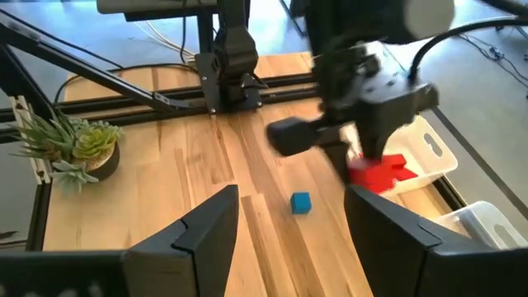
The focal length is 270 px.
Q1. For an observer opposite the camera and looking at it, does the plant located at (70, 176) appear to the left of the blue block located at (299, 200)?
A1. no

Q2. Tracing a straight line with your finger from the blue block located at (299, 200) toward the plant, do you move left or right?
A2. left

